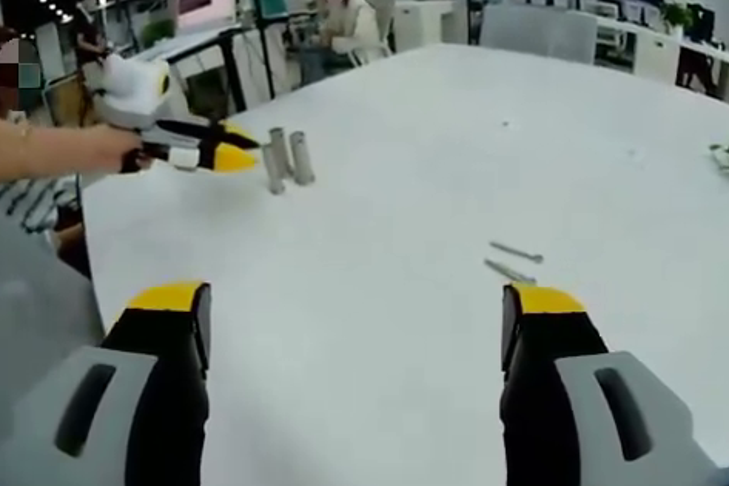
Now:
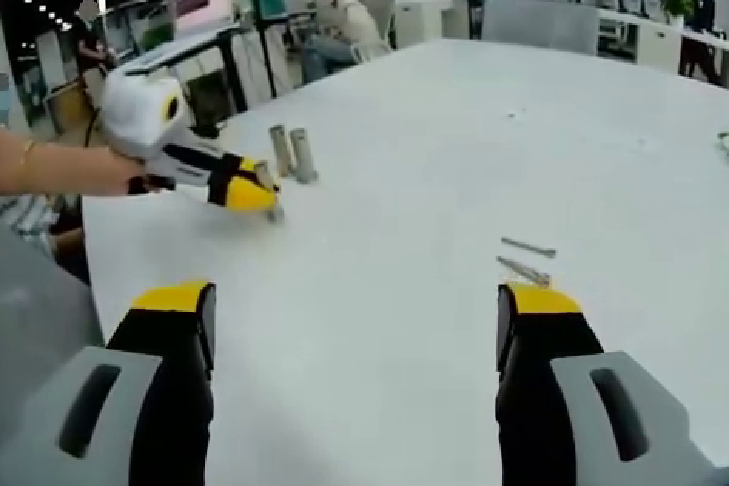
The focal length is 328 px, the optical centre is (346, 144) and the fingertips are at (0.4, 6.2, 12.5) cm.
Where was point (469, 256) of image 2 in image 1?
[459, 261]
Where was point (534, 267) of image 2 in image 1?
[521, 272]
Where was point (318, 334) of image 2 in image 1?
[311, 332]
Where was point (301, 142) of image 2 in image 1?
[299, 145]
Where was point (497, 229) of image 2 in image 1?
[486, 233]
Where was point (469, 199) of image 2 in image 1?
[461, 204]
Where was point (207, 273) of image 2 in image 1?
[202, 273]
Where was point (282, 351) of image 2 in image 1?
[276, 348]
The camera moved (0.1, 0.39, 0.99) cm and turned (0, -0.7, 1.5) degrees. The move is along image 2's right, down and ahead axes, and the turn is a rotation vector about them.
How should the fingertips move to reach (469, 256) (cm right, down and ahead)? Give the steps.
Same point in image 1: (459, 261)
Lens distortion: too large to triangulate
Depth ≈ 24.8 cm
Right of the camera ≈ 10.3 cm
Down from the camera ≈ 9.4 cm
From the fingertips = (right, down, depth) − fingertips = (10.3, 9.4, 24.8) − (0.4, 6.2, 12.5) = (9.9, 3.2, 12.3) cm
If I closed now, would that point be between the fingertips? no
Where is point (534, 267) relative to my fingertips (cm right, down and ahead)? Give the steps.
Same point in image 1: (521, 272)
Lens distortion: too large to triangulate
Depth ≈ 22.0 cm
Right of the camera ≈ 15.2 cm
Down from the camera ≈ 10.0 cm
From the fingertips = (right, down, depth) − fingertips = (15.2, 10.0, 22.0) − (0.4, 6.2, 12.5) = (14.8, 3.8, 9.5) cm
If I closed now, would that point be between the fingertips? no
